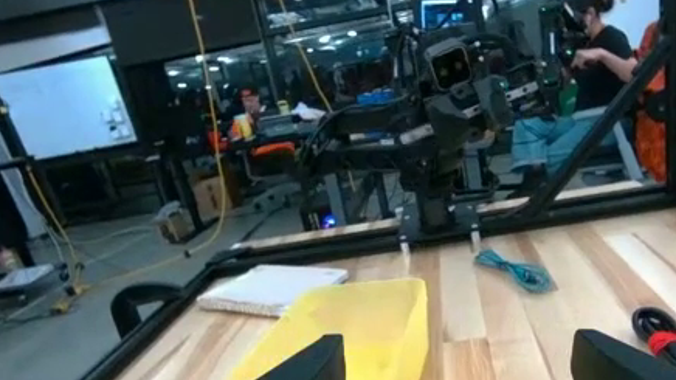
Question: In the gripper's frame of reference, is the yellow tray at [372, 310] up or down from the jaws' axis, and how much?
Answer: 158 millimeters down

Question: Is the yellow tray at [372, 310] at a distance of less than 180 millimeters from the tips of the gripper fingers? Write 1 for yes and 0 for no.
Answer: 0

